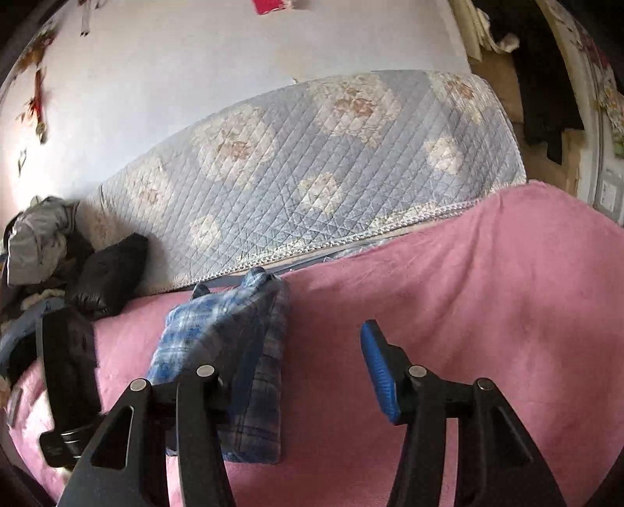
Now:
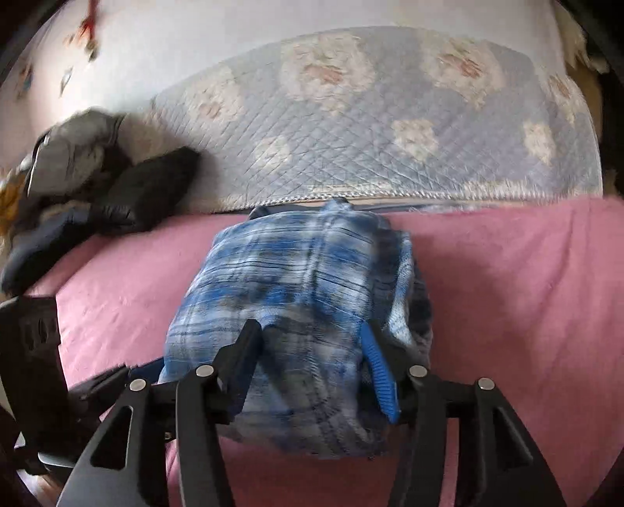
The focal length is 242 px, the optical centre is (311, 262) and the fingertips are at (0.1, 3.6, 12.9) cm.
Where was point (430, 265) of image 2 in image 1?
[333, 311]
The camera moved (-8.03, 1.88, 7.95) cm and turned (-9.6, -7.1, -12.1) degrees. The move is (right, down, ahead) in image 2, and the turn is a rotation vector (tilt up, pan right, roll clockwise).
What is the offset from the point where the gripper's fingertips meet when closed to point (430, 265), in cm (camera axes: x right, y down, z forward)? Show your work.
In image 1: (333, 311)
Lens distortion: too large to triangulate
Depth by eye ≈ 25.1 cm
Right of the camera ≈ 13.4 cm
Down from the camera ≈ 0.2 cm
Offset = (right, down, depth) − fingertips = (13.4, 0.2, 25.1) − (0.1, 3.6, 12.9) = (13.3, -3.4, 12.2) cm
Between the fingers? no
